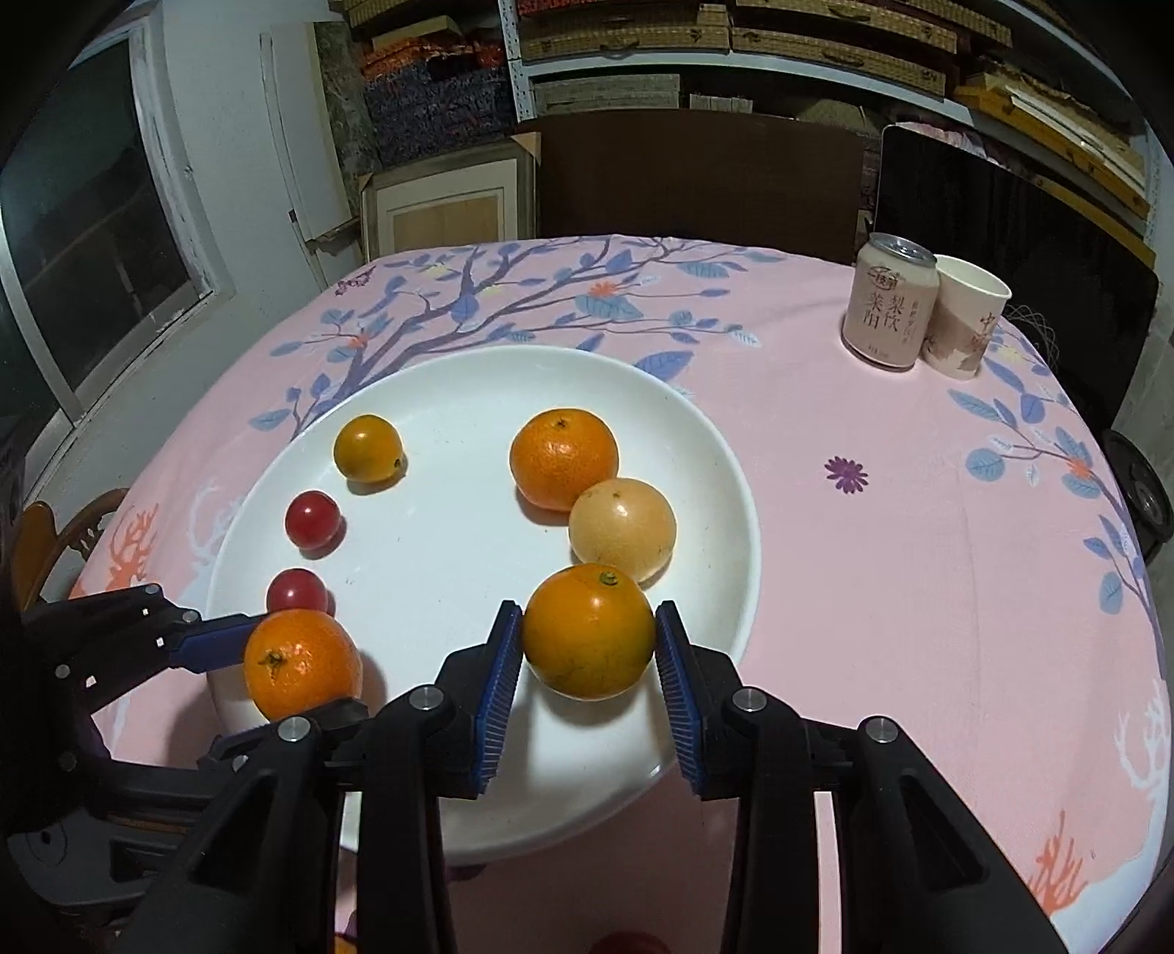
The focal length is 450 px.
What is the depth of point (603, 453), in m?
0.19
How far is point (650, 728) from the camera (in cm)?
12.9
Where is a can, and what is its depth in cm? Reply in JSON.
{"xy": [894, 282], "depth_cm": 22.5}
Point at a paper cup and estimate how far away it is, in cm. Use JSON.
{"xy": [955, 339], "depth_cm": 24.1}
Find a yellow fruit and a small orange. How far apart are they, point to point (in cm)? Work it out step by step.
Yellow fruit: at (621, 521), depth ≈ 16.2 cm
Small orange: at (564, 448), depth ≈ 18.4 cm
Difference across the image ≈ 3.6 cm
Depth difference = 18.4 - 16.2 = 2.2 cm
Total distance = √(difference across the image² + depth difference²) = √(3.6² + 2.2²) = 4.2 cm
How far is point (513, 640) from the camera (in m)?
0.11
